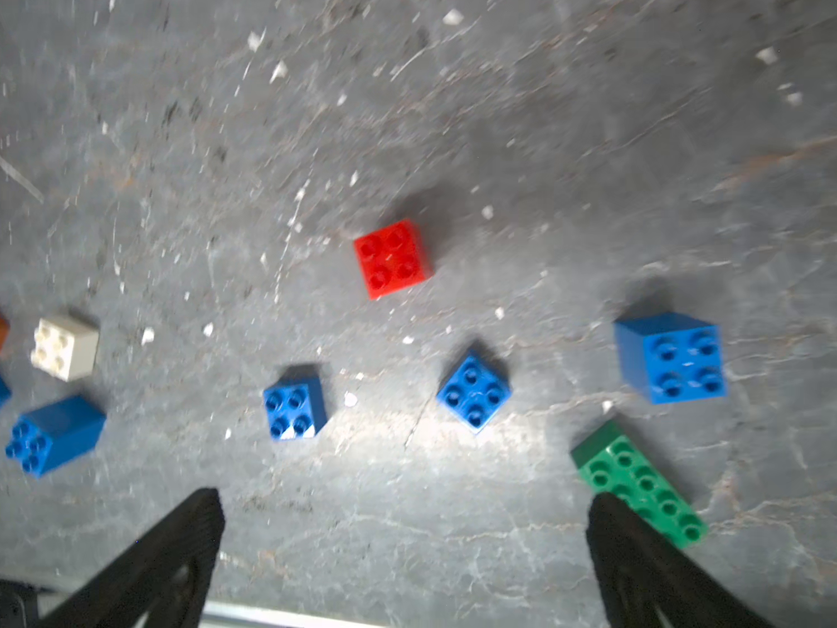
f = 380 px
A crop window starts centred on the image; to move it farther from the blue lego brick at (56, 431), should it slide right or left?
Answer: Right
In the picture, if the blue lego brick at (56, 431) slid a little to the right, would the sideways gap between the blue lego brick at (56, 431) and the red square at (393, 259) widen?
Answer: No
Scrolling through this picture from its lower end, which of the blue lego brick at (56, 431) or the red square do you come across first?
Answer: The blue lego brick
